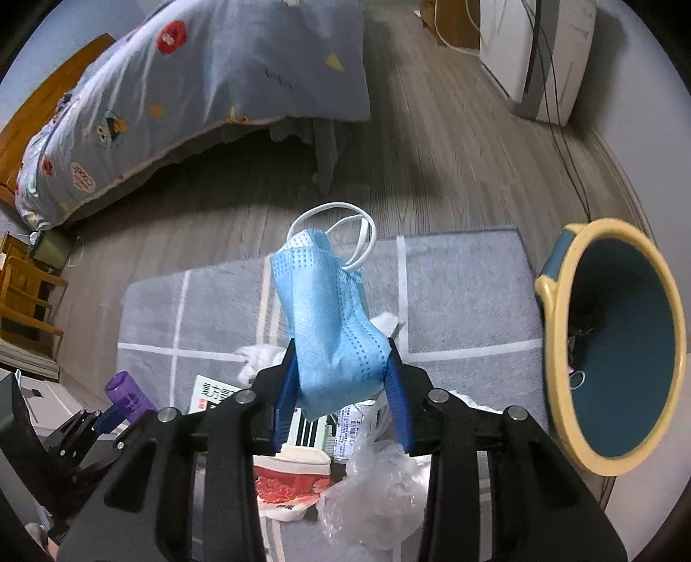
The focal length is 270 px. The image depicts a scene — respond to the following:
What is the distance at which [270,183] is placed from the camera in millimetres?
629

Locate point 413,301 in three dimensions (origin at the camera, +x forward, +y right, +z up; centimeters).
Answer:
(22.0, 6.1, -1.6)

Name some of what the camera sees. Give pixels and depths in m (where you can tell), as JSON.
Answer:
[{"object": "patterned blue quilt", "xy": [194, 87], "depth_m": 0.348}, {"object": "crumpled blue face mask", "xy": [328, 320], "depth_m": 0.104}, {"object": "grey wood-plank floor", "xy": [454, 164], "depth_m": 0.541}, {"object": "white appliance", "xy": [540, 56]}]

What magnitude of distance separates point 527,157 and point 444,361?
64.5 centimetres

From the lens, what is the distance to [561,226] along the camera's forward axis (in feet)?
1.421

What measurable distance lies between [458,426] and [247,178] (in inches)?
29.09

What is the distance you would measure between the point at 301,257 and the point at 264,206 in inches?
21.57

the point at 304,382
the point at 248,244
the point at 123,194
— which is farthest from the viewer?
the point at 123,194

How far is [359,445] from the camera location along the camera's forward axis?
6.83 inches

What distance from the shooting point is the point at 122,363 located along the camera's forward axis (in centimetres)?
26.5

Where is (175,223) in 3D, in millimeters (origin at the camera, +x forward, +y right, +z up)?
(669, -500, 180)

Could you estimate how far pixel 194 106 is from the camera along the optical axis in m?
0.385

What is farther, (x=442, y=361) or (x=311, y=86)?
(x=311, y=86)

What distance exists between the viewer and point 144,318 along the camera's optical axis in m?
0.282

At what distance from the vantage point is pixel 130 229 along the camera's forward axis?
73.6 cm

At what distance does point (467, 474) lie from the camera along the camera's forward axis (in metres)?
0.044

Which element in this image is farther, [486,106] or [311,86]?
[486,106]

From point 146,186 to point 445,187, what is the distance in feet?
3.527
